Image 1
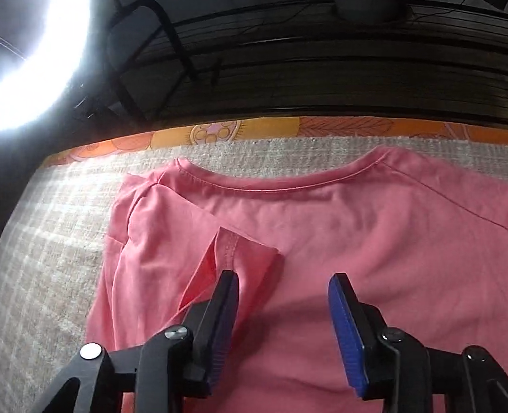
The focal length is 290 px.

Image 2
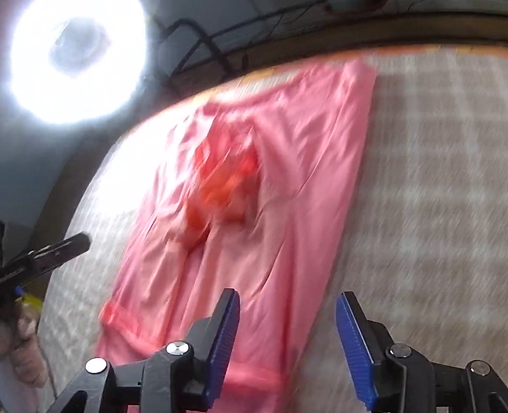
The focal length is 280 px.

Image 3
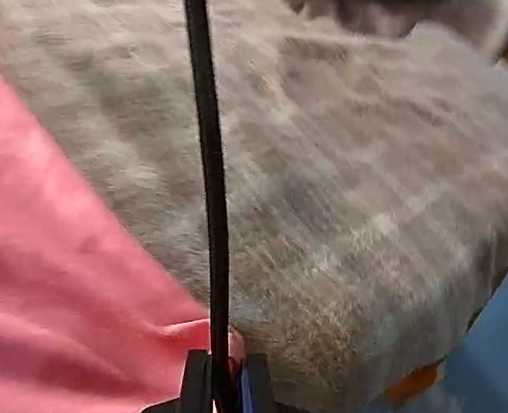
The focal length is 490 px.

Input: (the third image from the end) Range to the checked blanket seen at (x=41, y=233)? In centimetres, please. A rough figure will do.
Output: 28 cm
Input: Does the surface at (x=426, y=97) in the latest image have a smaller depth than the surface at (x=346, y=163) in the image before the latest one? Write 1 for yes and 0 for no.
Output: 0
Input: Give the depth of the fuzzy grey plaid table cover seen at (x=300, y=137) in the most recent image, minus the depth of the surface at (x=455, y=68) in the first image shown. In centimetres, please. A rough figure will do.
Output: -37 cm
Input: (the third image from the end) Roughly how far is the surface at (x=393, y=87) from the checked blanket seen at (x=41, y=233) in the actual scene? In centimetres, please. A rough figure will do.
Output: 78 cm
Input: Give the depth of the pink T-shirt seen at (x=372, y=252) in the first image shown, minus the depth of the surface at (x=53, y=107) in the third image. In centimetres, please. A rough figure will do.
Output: -4 cm
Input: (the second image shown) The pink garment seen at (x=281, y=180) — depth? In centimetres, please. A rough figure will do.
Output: 21 cm
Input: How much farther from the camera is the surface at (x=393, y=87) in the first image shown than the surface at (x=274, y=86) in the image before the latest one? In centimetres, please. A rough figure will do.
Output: 32 cm
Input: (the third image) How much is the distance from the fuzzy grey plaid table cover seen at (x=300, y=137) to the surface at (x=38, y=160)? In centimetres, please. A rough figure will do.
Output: 13 cm
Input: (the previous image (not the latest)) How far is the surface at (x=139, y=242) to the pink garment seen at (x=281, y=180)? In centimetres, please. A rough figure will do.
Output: 20 cm
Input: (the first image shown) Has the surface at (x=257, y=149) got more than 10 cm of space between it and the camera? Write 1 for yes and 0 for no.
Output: 1
